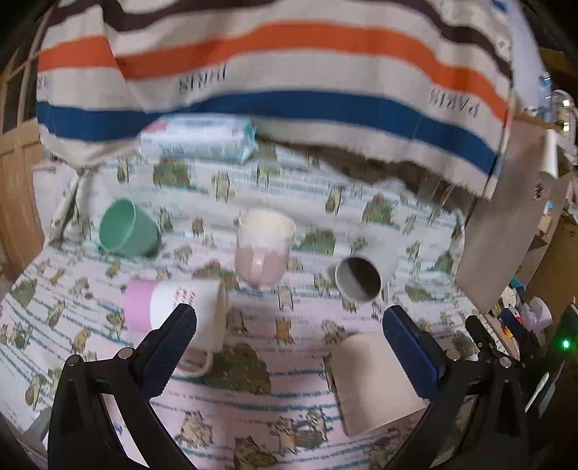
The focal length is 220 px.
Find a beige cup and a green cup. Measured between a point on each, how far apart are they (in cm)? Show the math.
Beige cup: pixel (274, 248), depth ≈ 29.6 cm
Green cup: pixel (129, 234), depth ≈ 27.6 cm
Gap in the image plane ≈ 22.3 cm
Depth gap = 29.6 - 27.6 = 2.0 cm
Straight-line distance = √(gap in the image plane² + depth gap²) = √(22.3² + 2.0²) = 22.4 cm
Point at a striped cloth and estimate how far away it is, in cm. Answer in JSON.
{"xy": [394, 80], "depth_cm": 26.2}
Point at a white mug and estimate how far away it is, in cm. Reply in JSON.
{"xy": [149, 300], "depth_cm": 18.5}
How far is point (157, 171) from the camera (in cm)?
32.4
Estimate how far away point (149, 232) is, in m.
0.33
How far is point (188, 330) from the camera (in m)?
0.10
